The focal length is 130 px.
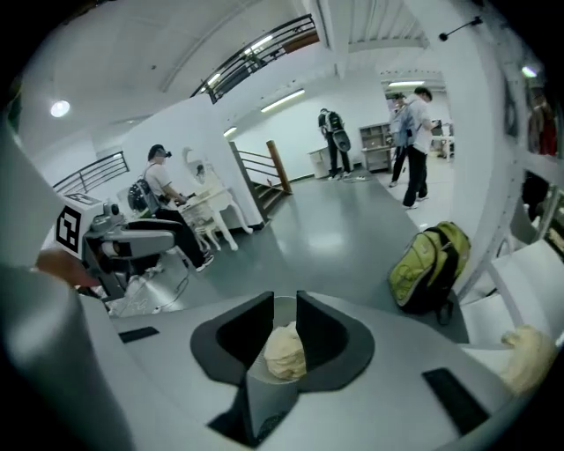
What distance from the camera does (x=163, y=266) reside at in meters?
2.195

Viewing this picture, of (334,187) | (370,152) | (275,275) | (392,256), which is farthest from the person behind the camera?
(370,152)

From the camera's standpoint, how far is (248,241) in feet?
5.801

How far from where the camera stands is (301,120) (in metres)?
3.085

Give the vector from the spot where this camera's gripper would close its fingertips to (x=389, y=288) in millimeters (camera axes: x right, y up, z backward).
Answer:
(621, -294, -501)

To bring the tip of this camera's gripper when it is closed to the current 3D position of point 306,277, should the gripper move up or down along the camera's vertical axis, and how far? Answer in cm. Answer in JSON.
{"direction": "down", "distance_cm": 31.1}

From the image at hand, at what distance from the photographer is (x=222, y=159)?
5.101 ft

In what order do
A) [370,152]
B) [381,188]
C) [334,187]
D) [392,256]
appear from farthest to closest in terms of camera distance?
[370,152] → [334,187] → [381,188] → [392,256]

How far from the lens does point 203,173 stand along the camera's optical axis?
1.705 metres

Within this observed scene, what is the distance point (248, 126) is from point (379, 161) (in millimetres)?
3958

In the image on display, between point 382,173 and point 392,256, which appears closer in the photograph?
point 392,256

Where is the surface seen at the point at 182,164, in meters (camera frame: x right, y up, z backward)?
(-1.564, 1.000, -1.688)

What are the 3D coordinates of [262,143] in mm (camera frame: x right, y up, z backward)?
(-653, 2687, -3781)

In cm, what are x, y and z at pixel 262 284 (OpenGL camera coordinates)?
(-16.9, -45.8, -103.8)

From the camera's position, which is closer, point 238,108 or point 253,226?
point 253,226

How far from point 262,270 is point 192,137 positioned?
1977 millimetres

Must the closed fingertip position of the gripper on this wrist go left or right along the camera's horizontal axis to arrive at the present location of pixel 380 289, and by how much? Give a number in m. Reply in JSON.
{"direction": "right", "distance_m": 0.572}

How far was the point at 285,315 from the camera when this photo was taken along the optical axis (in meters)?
0.521

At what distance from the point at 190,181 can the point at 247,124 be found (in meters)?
3.085

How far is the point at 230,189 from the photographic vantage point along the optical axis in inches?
69.07

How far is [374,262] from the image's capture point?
0.813 metres

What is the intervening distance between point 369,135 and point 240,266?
4096mm

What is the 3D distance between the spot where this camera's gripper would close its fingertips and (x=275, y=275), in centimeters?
103.1

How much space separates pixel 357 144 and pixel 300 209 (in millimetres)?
2708

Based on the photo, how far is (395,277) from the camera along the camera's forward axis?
1.832ft

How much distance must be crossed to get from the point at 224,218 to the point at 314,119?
3436 millimetres

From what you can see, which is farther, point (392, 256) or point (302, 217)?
point (302, 217)
